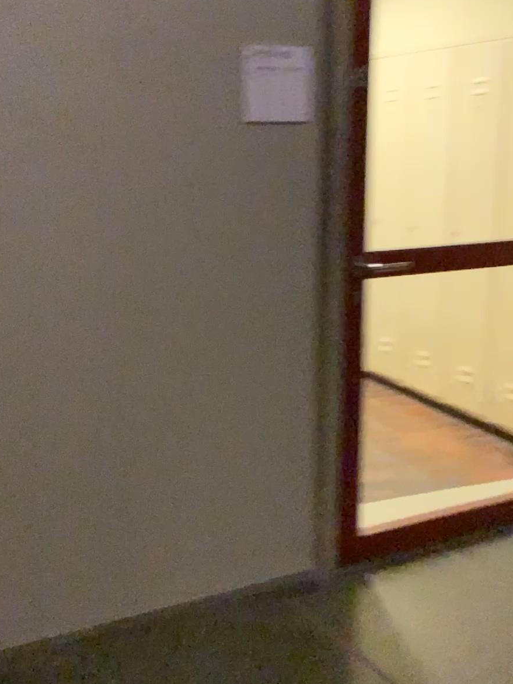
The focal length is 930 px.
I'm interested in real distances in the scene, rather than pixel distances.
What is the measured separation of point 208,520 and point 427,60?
9.72 feet

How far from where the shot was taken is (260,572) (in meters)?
2.99

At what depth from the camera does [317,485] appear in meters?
3.01

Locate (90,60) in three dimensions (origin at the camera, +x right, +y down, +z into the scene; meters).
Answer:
(-0.43, -0.72, 2.41)

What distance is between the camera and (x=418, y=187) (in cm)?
495

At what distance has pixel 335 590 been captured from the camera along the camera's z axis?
10.0 ft

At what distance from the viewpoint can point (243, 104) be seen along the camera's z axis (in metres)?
2.64

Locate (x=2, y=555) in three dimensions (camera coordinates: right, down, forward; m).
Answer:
(-0.70, 0.59, 2.56)

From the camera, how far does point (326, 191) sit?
9.18 ft

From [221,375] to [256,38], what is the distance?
0.96m

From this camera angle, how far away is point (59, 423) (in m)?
2.57

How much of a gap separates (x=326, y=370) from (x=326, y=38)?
0.99 m

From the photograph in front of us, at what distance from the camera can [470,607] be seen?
9.62 feet

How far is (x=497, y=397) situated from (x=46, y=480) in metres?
2.66

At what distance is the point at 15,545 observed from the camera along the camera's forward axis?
8.44ft

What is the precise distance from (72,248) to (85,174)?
0.20m

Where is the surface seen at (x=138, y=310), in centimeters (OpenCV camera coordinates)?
(-33, -9, 261)
